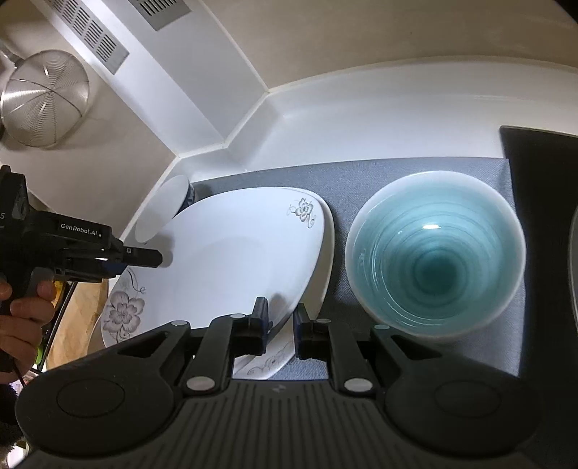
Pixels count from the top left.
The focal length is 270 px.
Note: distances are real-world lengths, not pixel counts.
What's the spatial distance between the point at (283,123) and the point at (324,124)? 9.7 centimetres
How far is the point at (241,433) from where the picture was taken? 4.1 centimetres
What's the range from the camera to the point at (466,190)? 15.2 centimetres
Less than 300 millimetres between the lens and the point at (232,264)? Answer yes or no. Yes
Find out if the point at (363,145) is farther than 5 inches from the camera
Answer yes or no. Yes
